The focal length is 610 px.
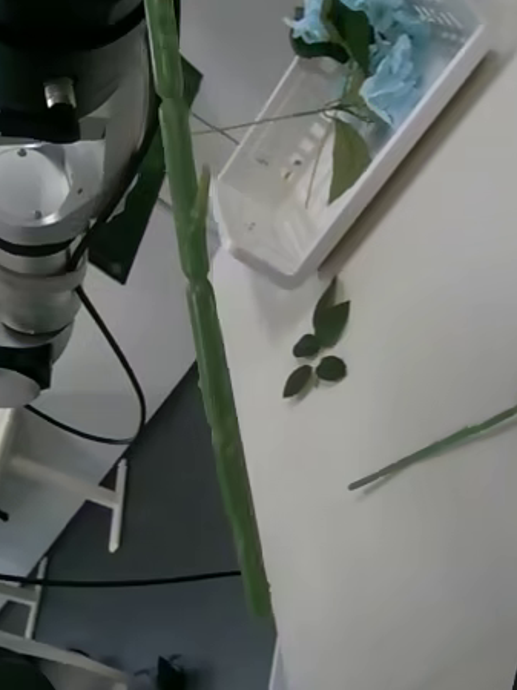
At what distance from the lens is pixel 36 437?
3189mm

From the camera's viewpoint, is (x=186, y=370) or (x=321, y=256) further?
(x=186, y=370)

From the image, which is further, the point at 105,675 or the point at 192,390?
the point at 192,390

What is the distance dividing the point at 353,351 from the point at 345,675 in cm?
30.1

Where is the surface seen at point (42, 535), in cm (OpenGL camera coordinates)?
(-124.1, -109.7, -335.6)

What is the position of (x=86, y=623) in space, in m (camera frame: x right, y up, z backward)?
(-0.828, -1.344, -2.808)

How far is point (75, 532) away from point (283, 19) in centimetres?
291.4

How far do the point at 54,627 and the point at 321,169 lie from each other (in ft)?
10.35

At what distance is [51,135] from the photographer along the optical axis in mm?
210

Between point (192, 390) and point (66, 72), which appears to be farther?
point (192, 390)

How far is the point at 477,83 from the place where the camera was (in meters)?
0.65

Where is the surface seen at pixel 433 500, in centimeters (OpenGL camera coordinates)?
(12.9, -11.5, -44.6)

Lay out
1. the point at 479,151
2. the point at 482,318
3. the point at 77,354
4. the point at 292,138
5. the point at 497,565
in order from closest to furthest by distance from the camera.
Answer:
the point at 497,565 < the point at 482,318 < the point at 479,151 < the point at 292,138 < the point at 77,354

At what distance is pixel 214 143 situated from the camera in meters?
2.43

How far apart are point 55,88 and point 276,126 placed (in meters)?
0.72

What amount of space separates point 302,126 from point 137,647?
2.14m

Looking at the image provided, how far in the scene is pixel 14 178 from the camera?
348 millimetres

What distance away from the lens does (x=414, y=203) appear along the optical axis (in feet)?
2.13

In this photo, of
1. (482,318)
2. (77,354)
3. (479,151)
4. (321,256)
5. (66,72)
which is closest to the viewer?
(66,72)

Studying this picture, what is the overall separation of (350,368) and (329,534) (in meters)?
0.17

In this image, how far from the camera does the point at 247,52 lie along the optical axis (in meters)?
2.30

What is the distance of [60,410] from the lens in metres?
3.15

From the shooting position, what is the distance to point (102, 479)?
11.160ft
